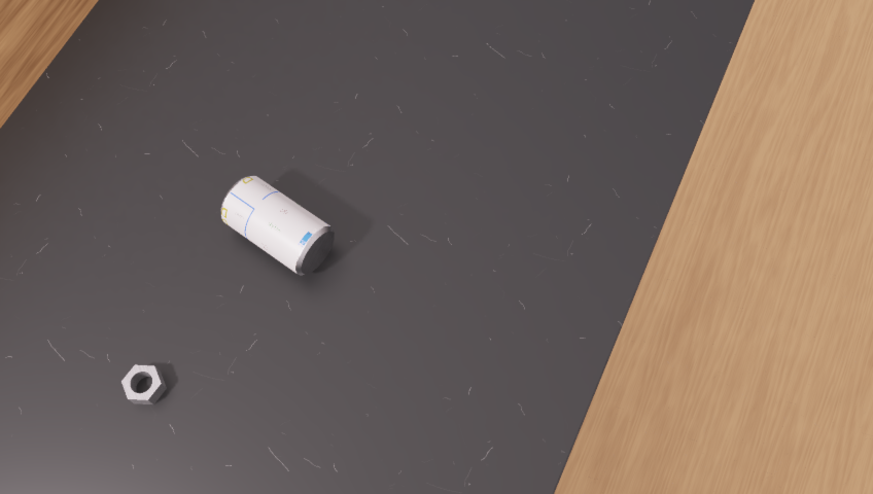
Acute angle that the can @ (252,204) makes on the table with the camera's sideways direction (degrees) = 36
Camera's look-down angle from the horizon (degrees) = 66
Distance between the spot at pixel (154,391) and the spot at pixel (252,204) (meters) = 0.232
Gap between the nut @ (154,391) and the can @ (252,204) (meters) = 0.175
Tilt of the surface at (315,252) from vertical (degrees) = 0
